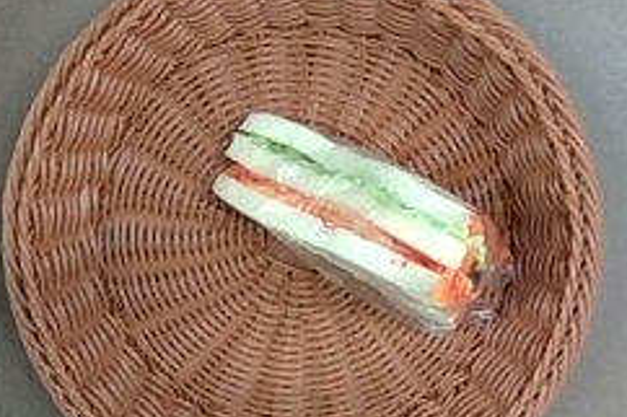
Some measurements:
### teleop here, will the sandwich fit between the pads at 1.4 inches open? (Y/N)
N

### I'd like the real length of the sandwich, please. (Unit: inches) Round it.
6

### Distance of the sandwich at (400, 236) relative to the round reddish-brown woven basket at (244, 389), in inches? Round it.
7

